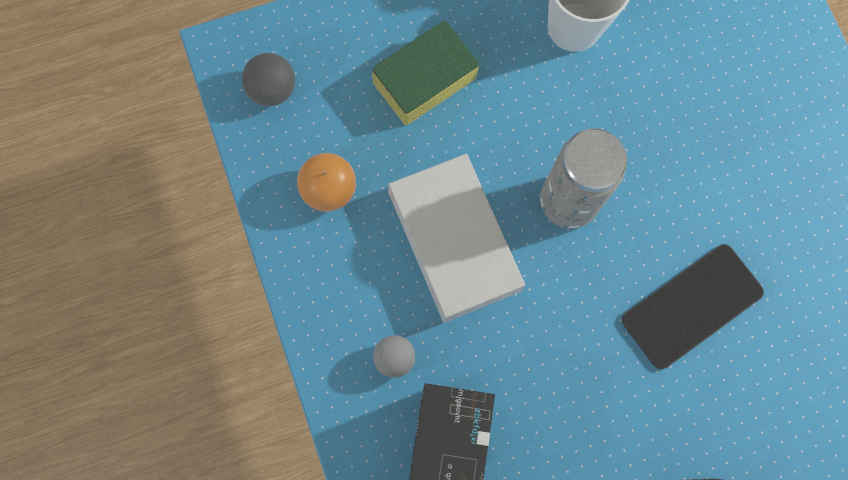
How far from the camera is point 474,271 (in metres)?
1.041

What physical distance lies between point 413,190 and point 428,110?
4.23 inches

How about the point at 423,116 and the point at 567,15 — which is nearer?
the point at 567,15

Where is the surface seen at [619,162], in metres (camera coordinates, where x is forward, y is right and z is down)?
(0.956, 0.184, -0.073)

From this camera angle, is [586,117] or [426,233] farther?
[586,117]

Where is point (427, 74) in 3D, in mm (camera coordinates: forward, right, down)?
(1085, 4, -177)

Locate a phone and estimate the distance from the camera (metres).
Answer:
(692, 306), 1.067 metres

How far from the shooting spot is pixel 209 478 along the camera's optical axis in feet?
6.311

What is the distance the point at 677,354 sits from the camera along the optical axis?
105.5 centimetres

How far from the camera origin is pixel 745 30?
1154mm

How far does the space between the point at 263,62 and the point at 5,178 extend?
1.196 m

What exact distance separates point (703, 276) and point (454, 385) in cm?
28.8

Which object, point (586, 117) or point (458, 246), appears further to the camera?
point (586, 117)

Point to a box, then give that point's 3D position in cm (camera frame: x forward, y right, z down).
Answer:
(455,238), at (104.8, 3.3, -0.2)

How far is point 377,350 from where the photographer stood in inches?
40.16

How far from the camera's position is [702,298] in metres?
1.070

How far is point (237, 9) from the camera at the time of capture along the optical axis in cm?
215.5

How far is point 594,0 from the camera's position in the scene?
1132mm

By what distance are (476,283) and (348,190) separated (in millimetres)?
163
